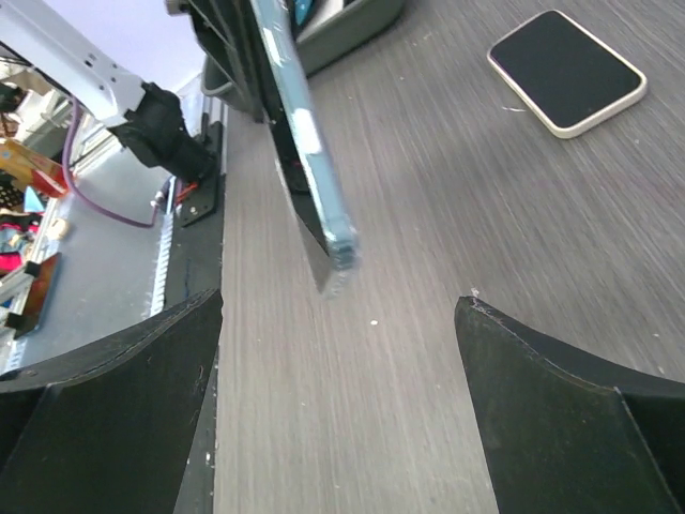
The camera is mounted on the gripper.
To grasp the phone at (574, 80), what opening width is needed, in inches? 3.2
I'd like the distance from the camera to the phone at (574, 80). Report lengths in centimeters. 36.1
